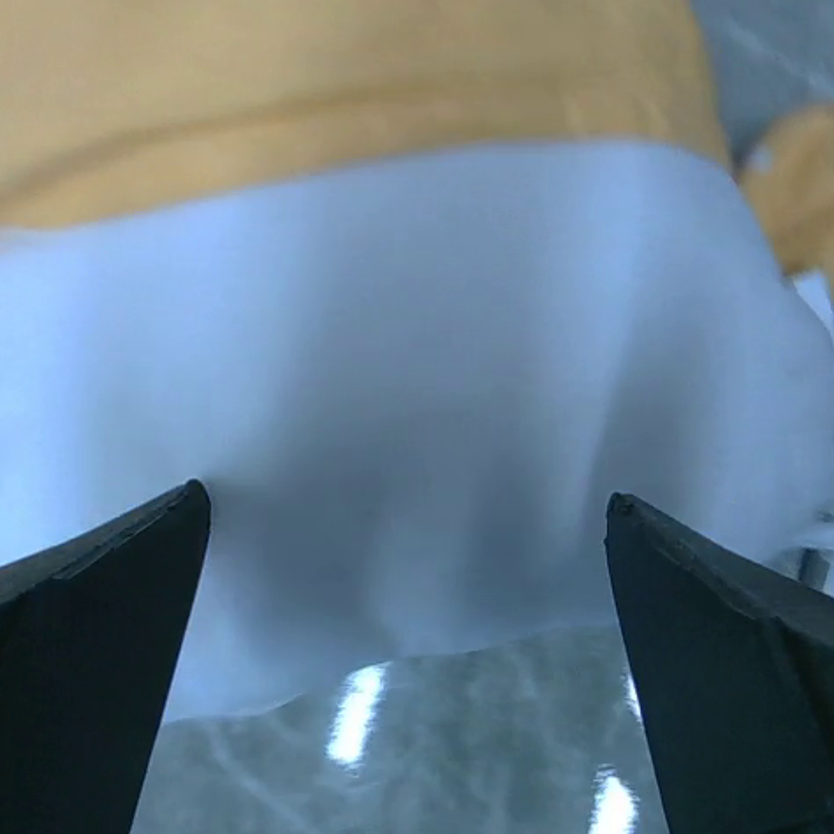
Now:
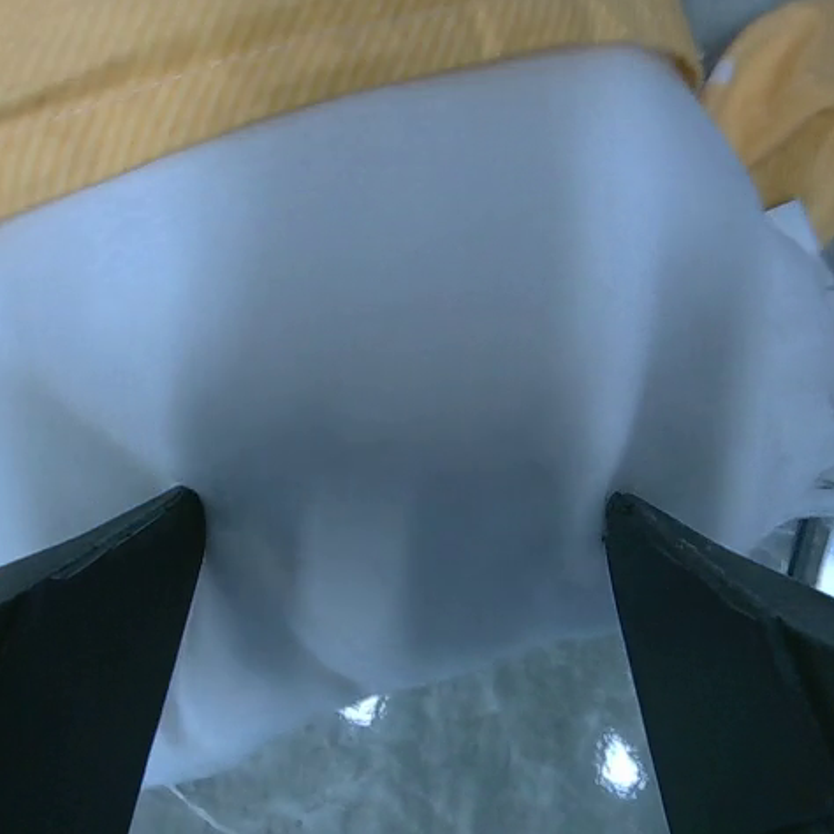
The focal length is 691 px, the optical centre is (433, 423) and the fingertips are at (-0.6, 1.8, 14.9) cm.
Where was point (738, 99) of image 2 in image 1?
[768, 183]
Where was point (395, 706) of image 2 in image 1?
[439, 688]
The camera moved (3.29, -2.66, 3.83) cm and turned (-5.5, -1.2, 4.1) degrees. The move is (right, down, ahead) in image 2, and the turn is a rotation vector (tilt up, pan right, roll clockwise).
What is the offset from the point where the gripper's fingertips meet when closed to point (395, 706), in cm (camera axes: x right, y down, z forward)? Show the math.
Match in image 1: (439, 688)
Lens distortion: small
Corrected for the turn = (439, 688) rotated by (5.5, 1.2, -4.1) degrees = (469, 613)
Shift in y = 613 − 706 = -93 px
Pixels from centre = 613 − 423 = 190 px
Depth = (focal length × move down − pixels from centre × move ahead) ÷ shift = (691 × (-2.66) − 190 × 3.83) ÷ (-93) = (-1838.06 − 727.7) ÷ (-93) = -2565.76 ÷ (-93) = 27.6 cm
Right of the camera = (x − centre x) × depth ÷ focal length = (395 − 433) × 27.6 ÷ 691 = -1.5 cm
Down from the camera = (y − centre y) × depth ÷ focal length = (706 − 423) × 27.6 ÷ 691 = 11.3 cm
From the fingertips = (right, down, depth) − fingertips = (-1.5, 11.3, 27.6) − (-0.6, 1.8, 14.9) = (-0.9, 9.5, 12.7) cm
Between the fingers? no
